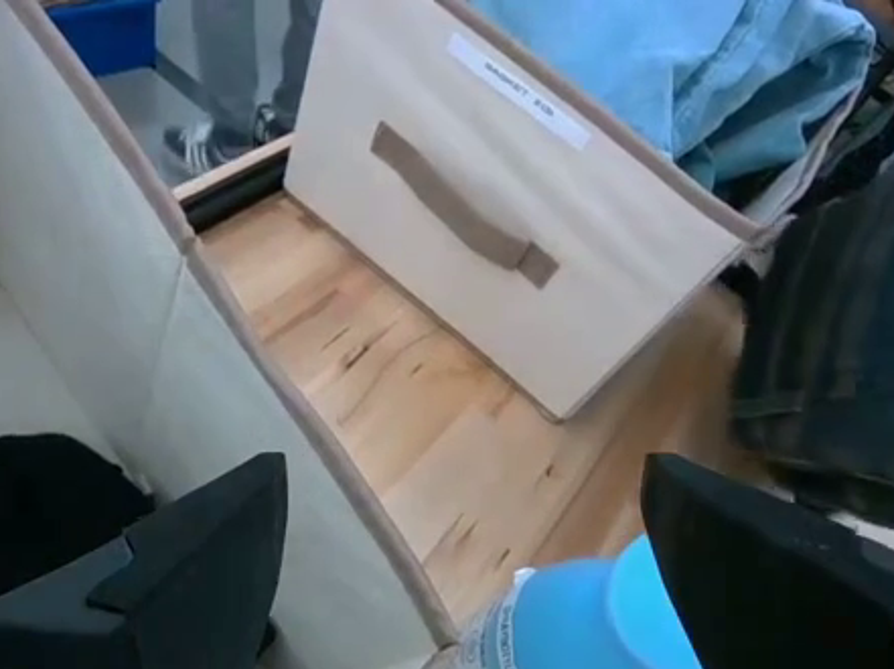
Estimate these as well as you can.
Input: From the camera's perspective on the wrist, up or down to point at the light blue garment at (718,73)?
Output: It has to go up to point at the light blue garment at (718,73).
Input: Advance the TCP 200 millimetres along its approach direction: would it remain short of the light blue garment at (718,73)?
Output: yes
Input: how far left or right do the fingers have to go to be in line with the light blue garment at (718,73)
Output: 181 millimetres to the right to line up with the light blue garment at (718,73).
